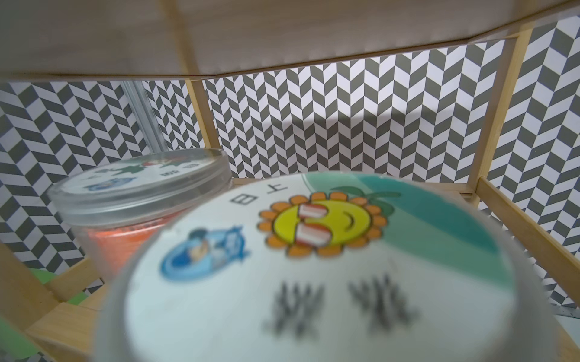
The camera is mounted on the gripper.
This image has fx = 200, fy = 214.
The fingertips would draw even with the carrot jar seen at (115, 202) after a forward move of fifteen millimetres.
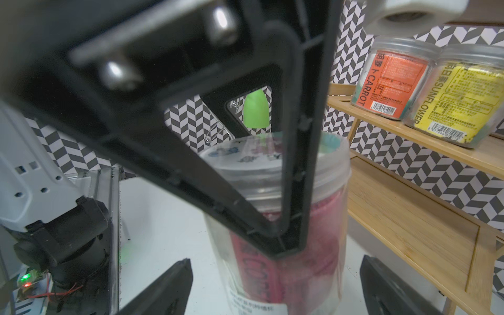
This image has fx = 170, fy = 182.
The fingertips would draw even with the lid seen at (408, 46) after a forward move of one hundred eighty-two millimetres.
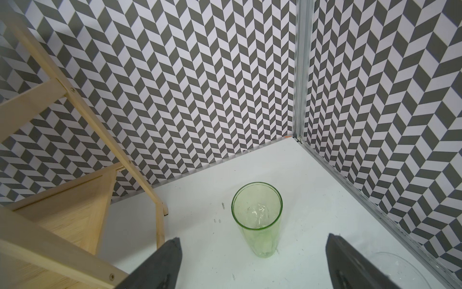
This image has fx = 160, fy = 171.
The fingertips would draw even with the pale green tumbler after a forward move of one hundred seventy-seven millimetres.
